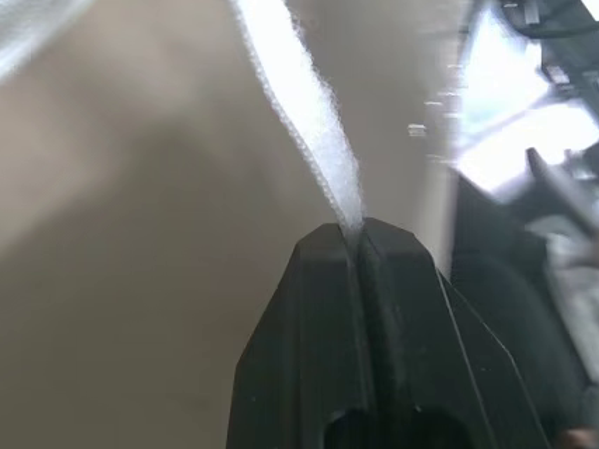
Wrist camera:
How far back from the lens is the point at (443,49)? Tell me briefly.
In this image, the depth of the point at (443,49) is roughly 11.5 in.
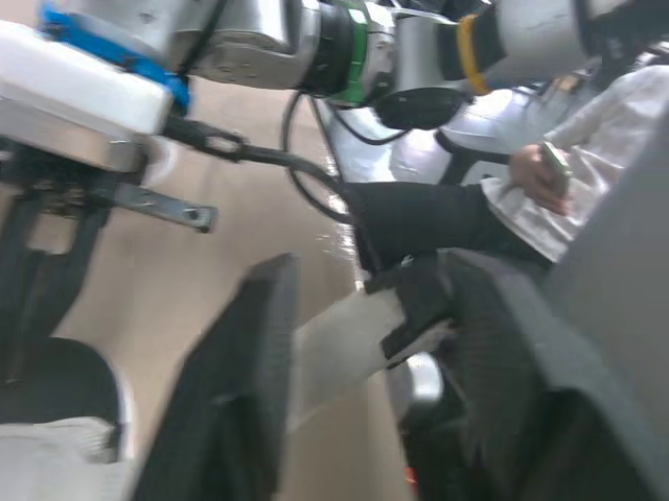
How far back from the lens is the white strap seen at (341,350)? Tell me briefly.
In this image, the depth of the white strap seen at (341,350) is roughly 3.6 in.
